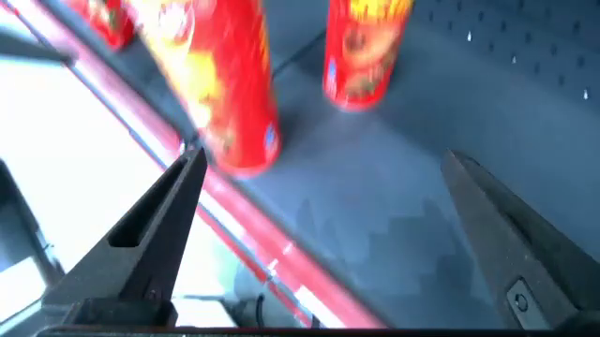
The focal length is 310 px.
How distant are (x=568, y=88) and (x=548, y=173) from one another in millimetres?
109

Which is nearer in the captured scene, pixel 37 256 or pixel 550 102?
pixel 550 102

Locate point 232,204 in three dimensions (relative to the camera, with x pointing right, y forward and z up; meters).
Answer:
(-0.059, 0.275, -0.032)

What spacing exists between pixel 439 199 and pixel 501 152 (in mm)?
81

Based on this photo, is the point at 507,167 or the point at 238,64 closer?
the point at 238,64

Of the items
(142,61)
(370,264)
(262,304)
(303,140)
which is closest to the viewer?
(370,264)

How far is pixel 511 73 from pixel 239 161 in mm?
299

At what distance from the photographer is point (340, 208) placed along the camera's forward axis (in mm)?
258

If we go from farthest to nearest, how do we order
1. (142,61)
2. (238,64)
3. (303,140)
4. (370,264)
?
(142,61), (303,140), (370,264), (238,64)

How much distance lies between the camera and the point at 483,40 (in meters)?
0.335

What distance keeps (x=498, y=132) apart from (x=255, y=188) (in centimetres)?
23.4

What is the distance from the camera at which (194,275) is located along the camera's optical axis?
112.1 centimetres

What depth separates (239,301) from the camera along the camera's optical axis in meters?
1.056

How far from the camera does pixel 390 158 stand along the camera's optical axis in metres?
0.278

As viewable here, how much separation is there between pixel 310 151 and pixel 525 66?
251mm

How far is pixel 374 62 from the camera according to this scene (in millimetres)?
249

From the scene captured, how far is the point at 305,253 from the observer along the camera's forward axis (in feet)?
0.807

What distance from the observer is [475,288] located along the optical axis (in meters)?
0.227

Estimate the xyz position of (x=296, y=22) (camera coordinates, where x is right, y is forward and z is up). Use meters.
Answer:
(-0.002, 0.369, 0.177)

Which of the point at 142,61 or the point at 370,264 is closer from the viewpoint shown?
the point at 370,264

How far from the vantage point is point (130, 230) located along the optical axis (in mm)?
83

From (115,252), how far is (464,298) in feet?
0.775

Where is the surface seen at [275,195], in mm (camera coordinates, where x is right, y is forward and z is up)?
(-20, 265, -22)
